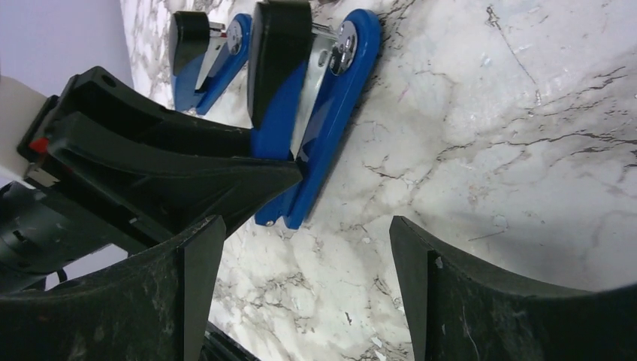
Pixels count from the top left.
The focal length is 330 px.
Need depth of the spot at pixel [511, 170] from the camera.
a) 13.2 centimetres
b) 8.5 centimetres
a
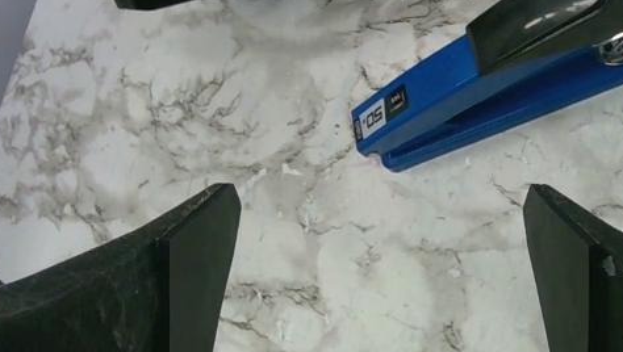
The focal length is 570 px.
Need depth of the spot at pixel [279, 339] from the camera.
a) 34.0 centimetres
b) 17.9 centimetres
a
